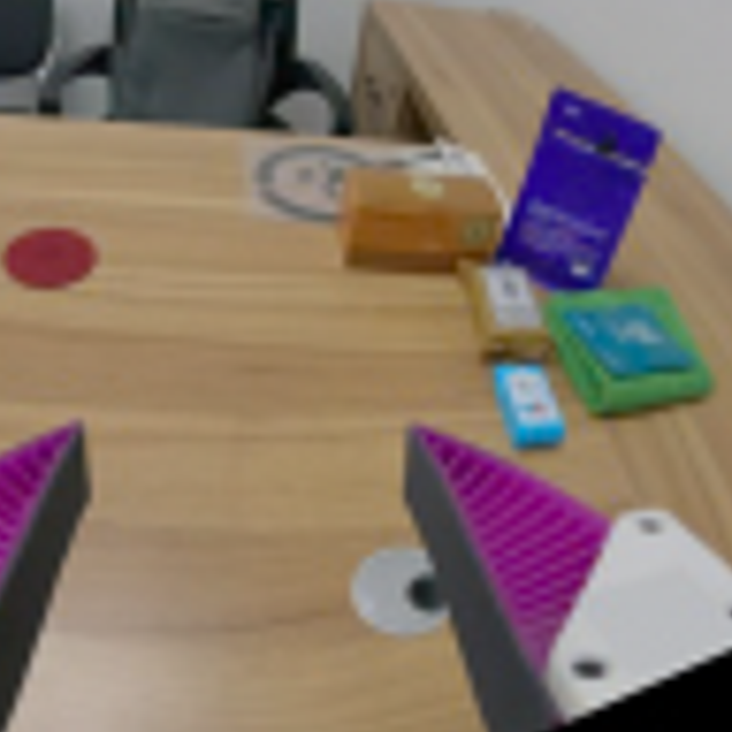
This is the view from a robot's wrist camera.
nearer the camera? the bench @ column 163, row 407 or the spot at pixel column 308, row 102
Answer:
The bench @ column 163, row 407.
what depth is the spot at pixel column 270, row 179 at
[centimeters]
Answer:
74.4 centimeters.
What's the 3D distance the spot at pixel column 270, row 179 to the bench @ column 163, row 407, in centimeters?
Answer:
35.8 centimeters.
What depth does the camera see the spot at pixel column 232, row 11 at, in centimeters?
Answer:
121.1 centimeters.
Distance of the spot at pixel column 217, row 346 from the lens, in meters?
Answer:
0.548 meters.
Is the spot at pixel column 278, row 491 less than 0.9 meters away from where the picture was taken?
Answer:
Yes.
